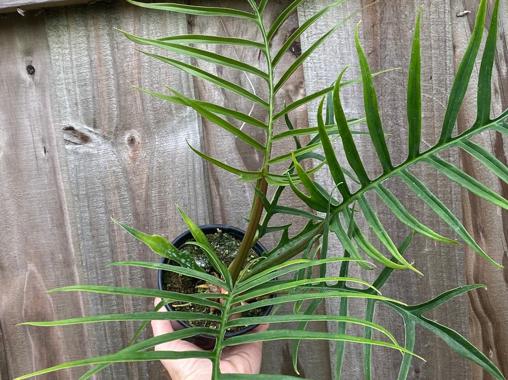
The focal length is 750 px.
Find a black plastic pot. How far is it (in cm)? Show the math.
Position in the image: (184, 323)
Opposite edges: (206, 348), (211, 223)
Size in the image = √((211 − 206)² + (348 − 223)²) = 125 px
Real size ≈ 8.5 cm
Distance = focal length × real size ÷ size in the image = 750 × 8.5 ÷ 125 = 51.0 cm
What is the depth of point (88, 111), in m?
0.531
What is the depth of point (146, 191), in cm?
53.3
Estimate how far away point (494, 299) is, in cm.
52.1
